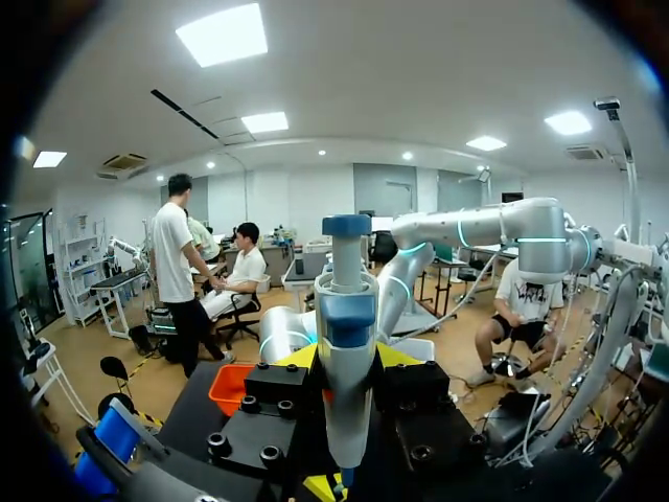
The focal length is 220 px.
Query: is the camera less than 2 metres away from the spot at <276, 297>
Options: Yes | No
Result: No
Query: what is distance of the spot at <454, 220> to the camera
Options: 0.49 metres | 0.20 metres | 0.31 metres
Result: 0.49 metres
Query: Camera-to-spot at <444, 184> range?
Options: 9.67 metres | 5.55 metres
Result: 5.55 metres
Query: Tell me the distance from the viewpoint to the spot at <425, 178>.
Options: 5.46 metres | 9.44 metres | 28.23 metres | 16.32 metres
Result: 5.46 metres
